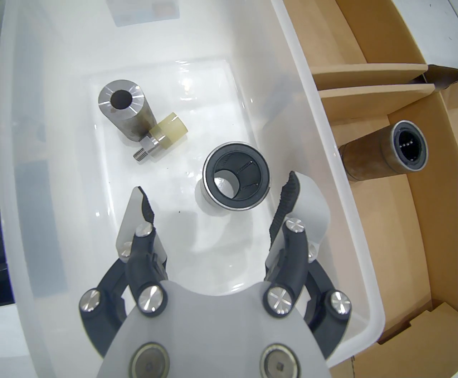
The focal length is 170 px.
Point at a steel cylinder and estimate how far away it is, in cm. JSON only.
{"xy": [396, 149], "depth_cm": 14.6}
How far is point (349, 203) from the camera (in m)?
0.103
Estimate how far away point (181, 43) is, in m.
0.182
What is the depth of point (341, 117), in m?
0.207
